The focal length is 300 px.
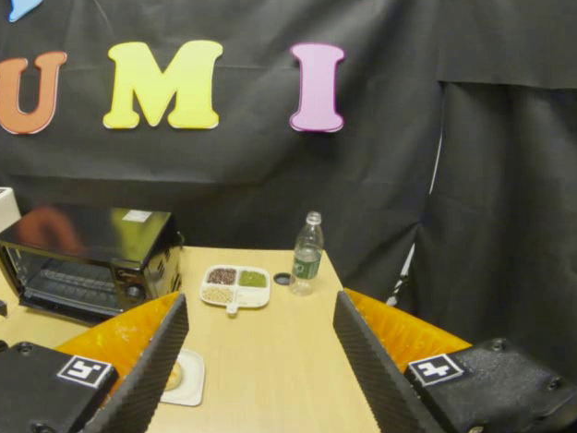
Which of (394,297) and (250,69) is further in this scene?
(394,297)

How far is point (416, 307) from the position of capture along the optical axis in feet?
3.348

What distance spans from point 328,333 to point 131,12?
1.076 metres

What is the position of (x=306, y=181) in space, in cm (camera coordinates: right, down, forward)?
(5.4, -11.8, 88.0)

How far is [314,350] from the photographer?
53.3 centimetres

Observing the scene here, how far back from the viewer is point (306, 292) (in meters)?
0.698

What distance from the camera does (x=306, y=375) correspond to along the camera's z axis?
47.1 centimetres

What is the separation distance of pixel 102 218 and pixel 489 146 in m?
1.004

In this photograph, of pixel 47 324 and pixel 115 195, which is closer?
pixel 47 324

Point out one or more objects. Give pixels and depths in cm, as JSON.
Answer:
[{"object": "white compartment dish", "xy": [236, 286], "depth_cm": 68.3}, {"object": "oven", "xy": [84, 262], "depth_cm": 40.8}, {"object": "plate", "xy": [190, 388], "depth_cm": 40.3}]

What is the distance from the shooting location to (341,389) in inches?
17.32

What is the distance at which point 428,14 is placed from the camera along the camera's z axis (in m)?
0.662

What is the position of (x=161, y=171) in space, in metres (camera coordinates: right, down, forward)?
(-0.369, -0.144, 0.789)

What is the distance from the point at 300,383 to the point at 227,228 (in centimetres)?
58.6

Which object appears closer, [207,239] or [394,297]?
[207,239]

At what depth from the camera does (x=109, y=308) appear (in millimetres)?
489

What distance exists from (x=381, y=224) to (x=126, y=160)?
2.826ft

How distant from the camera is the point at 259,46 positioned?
2.247 feet
